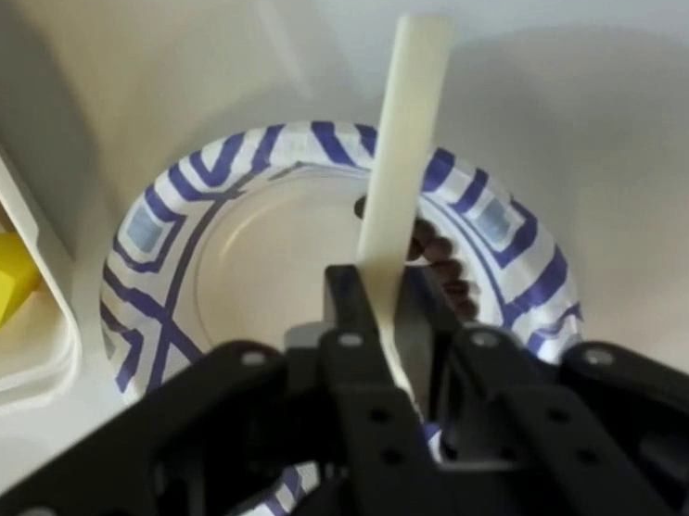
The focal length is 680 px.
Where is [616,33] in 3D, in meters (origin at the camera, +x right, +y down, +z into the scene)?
(0.074, -0.063, 0.201)

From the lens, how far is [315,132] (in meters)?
0.18

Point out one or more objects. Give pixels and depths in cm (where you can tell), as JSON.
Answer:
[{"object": "spoon", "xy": [405, 113], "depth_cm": 15.9}, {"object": "beans", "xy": [449, 270]}, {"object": "bowl", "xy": [145, 230], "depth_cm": 19.8}]

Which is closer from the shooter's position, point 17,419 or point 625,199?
point 625,199

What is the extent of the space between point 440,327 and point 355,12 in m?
0.11

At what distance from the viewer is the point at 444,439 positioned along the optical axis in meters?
0.14

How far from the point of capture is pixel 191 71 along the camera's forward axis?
21.4 centimetres

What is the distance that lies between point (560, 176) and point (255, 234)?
0.325ft

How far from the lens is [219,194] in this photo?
201 mm

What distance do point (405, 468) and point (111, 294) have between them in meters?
0.15

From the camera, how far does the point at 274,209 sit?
0.23m

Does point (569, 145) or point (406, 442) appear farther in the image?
point (569, 145)

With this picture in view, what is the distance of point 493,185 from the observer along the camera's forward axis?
18.3cm

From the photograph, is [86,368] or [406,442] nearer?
[406,442]

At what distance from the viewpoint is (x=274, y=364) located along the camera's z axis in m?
0.12

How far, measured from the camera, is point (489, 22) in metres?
0.20

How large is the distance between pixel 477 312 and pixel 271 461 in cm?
12.6

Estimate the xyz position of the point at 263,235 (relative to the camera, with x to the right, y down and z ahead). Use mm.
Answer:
(-28, -8, 235)
